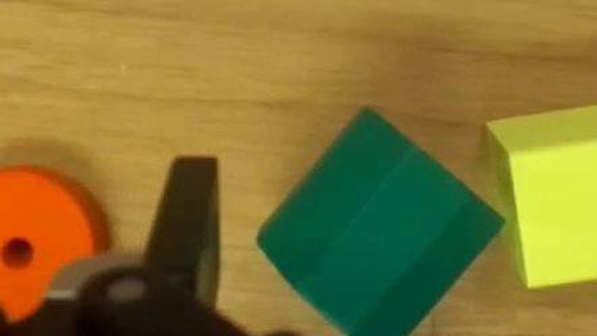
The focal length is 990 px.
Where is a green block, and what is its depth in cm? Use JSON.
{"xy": [373, 239], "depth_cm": 19.2}
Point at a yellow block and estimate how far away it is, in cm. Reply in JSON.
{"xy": [588, 163], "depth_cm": 20.0}
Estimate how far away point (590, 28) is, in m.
0.229
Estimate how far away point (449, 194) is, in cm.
19.2
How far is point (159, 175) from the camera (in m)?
0.232
